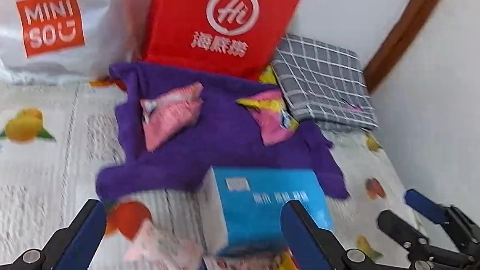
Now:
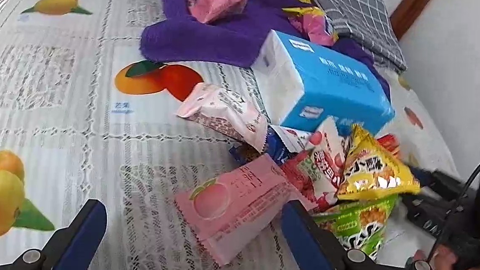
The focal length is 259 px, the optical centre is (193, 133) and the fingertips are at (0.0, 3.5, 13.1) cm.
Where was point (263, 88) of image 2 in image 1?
[204, 216]
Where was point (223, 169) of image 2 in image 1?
out of view
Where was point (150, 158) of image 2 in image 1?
out of view
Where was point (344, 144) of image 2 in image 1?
[270, 268]
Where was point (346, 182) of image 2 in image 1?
out of view
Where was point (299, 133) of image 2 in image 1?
[229, 263]
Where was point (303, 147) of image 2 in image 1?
out of view
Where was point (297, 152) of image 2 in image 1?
out of view
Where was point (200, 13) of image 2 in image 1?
[152, 134]
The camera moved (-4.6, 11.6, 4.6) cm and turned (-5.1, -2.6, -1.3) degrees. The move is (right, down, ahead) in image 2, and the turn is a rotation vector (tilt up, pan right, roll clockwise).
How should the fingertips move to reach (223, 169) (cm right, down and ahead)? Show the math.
Same point in image 1: out of view, so can't triangulate
Depth ≈ 18.8 cm
Right of the camera = (x − centre x) × depth / focal length = (223 − 193) × 18.8 / 259 = 2.2 cm
Down from the camera = (y − centre y) × depth / focal length = (169 − 133) × 18.8 / 259 = 2.6 cm
From the fingertips = (right, down, depth) − fingertips = (2.2, 2.6, 18.8) − (0.0, 3.5, 13.1) = (2.2, -0.9, 5.7) cm
Between the fingers? no
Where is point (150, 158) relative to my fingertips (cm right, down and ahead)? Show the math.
Same point in image 1: out of view, so can't triangulate
Depth ≈ 17.6 cm
Right of the camera = (x − centre x) × depth / focal length = (150 − 193) × 17.6 / 259 = -2.9 cm
Down from the camera = (y − centre y) × depth / focal length = (158 − 133) × 17.6 / 259 = 1.7 cm
From the fingertips = (right, down, depth) − fingertips = (-2.9, 1.7, 17.6) − (0.0, 3.5, 13.1) = (-2.9, -1.8, 4.5) cm
Between the fingers? no
